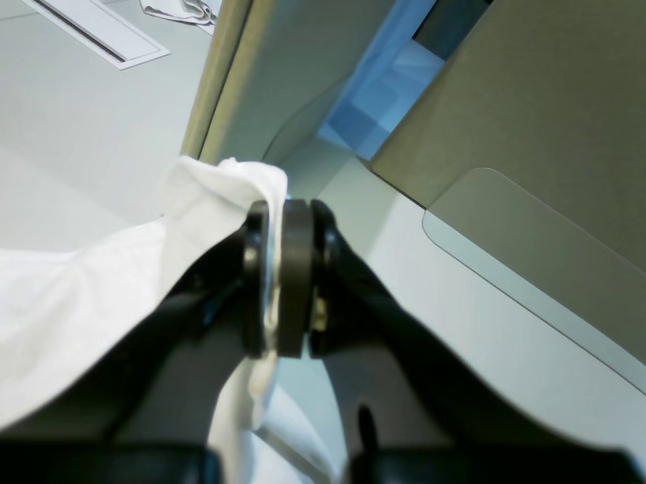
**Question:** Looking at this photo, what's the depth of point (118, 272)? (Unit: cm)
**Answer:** 24.9 centimeters

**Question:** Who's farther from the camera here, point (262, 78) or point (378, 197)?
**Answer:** point (378, 197)

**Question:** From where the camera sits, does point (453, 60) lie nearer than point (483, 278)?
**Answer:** yes

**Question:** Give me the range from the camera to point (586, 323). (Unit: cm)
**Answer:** 49.2 centimeters

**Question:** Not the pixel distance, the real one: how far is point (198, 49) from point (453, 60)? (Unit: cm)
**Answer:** 33.7 centimeters

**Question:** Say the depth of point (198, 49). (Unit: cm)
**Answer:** 49.9 centimeters

